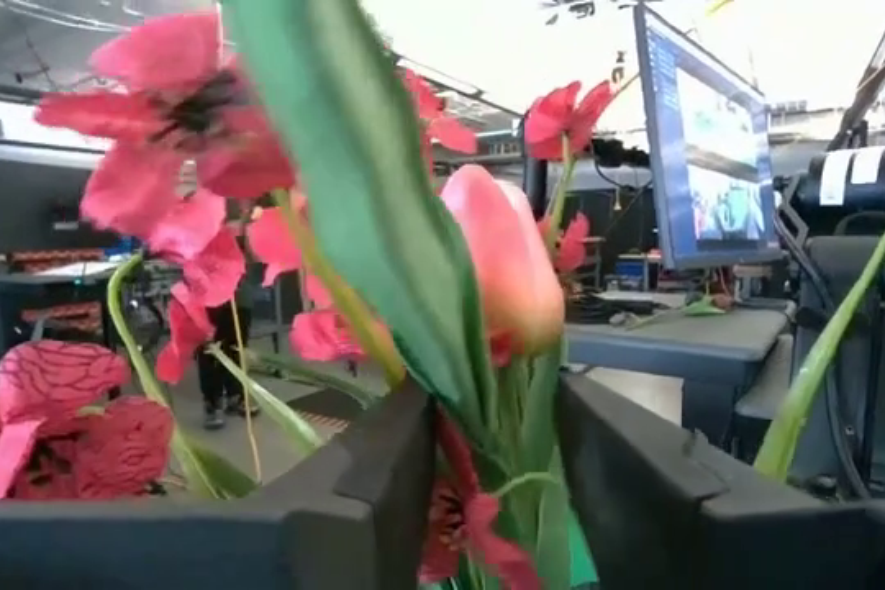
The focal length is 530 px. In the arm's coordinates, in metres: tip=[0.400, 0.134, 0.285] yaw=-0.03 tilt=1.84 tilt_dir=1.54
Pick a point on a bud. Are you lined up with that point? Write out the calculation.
Bud: pixel (503, 253)
Going straight down, the gripper lands at: (499, 392)
Gap right in the image ~ 0.001 m
Gap up in the image ~ 0.003 m
Image right, in the arm's axes = (cos(yaw), sin(yaw)) = (cos(-0.03), sin(-0.03)) = (1.000, -0.030)
Image up, in the arm's axes = (-sin(yaw), cos(yaw)) = (0.030, 1.000)
Move = gap right * image right + gap up * image up = 0.001 * (1.000, -0.030) + 0.003 * (0.030, 1.000) = (0.001, 0.003) m
Target = tip + move = (0.400, 0.134) + (0.001, 0.003) = (0.401, 0.137) m
Distance to move = sqrt(0.001**2 + 0.003**2) = 0.003 m
Lined up (within 0.02 m)? 0.003 < 0.02, so yes
